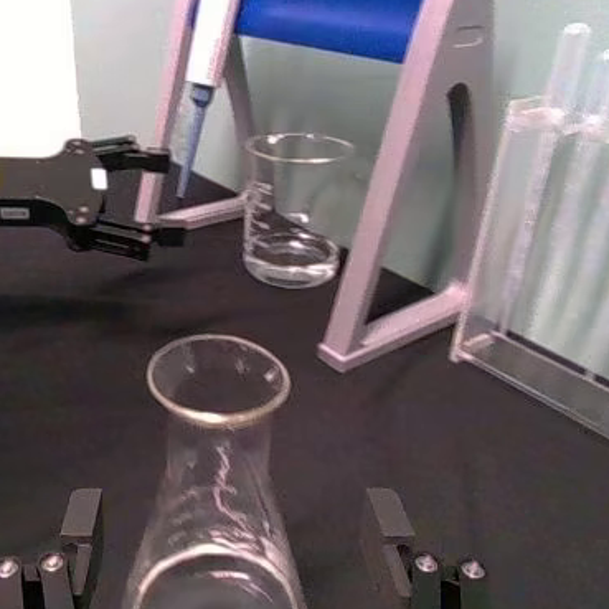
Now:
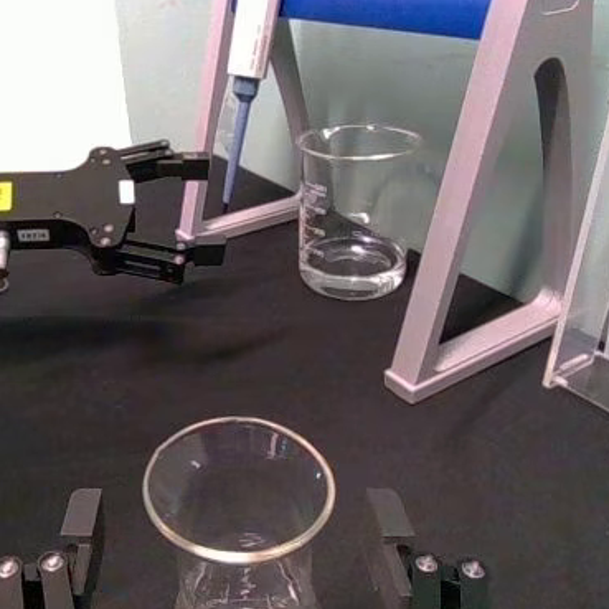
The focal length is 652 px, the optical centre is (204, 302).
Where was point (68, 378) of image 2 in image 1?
[35, 349]
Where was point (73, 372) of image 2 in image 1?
[40, 343]
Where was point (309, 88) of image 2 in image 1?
[255, 99]
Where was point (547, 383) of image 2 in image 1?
[454, 358]
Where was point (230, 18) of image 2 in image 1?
[189, 32]
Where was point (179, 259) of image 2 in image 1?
[145, 239]
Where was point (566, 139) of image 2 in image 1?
[472, 151]
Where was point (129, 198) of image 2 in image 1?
[101, 185]
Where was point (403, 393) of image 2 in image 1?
[334, 363]
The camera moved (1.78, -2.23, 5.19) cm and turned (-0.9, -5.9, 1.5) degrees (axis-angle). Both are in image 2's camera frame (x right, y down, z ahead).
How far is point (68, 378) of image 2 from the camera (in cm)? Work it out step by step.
Same point in image 1: (35, 349)
Lens distortion: small
Without the rotation = (35, 349) rotated by (0.9, 5.9, -1.5) degrees = (106, 341)
Parallax in x = 106 − 68 = 38 px
Pixels from centre = 106 − 204 = -98 px
Depth = (focal length × move right − pixels from centre × move ahead) ÷ parallax = (652 × 1.78 − (-98) × 5.19) ÷ 38 = (1160.56 − (-508.62)) ÷ 38 = 1669.18 ÷ 38 = 43.9 cm
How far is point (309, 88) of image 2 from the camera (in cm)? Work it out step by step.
Same point in image 1: (255, 99)
Lens distortion: small
Without the rotation = (255, 99) rotated by (0.9, 5.9, -1.5) degrees = (318, 83)
Parallax in x = 318 − 309 = 9 px, too small to triangulate
Estimated depth ≈ 64.3 cm
